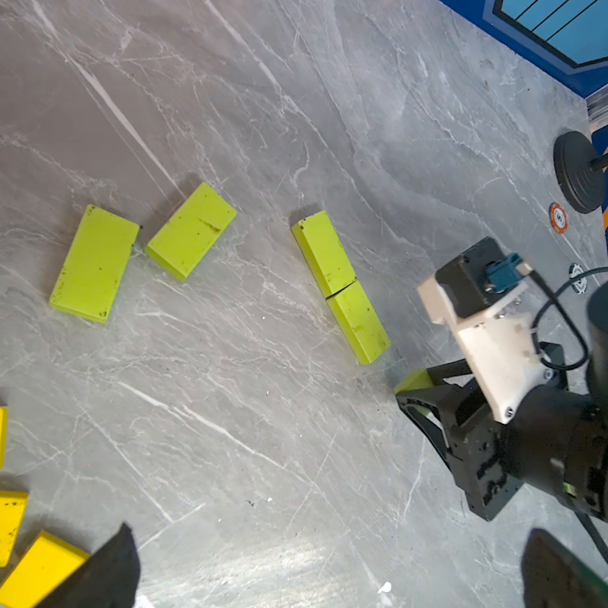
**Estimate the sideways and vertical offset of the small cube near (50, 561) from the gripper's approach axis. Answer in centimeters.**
The gripper should go 14.3 cm left and 10.0 cm down.

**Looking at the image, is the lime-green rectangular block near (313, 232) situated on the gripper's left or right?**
left

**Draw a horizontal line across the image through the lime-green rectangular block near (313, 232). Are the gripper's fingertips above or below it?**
In the image, the gripper's fingertips are below the lime-green rectangular block near (313, 232).

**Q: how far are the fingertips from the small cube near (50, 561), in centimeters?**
approx 18.7 cm

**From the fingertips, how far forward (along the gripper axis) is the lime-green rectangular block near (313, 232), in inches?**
That'd be 9.8 in.

